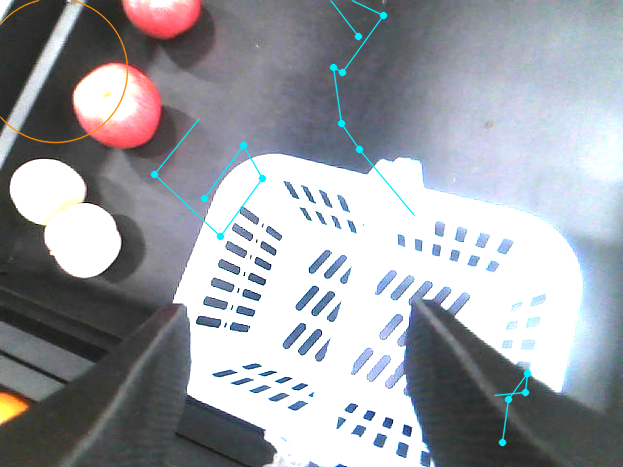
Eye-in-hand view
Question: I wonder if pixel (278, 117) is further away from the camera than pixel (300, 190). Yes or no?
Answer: yes

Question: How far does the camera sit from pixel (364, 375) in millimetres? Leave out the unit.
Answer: 465

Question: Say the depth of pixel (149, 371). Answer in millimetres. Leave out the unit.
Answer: 93

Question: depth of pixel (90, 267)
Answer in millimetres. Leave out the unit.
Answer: 530

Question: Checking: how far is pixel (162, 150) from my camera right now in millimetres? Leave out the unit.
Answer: 605

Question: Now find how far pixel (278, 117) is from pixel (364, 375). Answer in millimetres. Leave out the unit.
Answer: 306

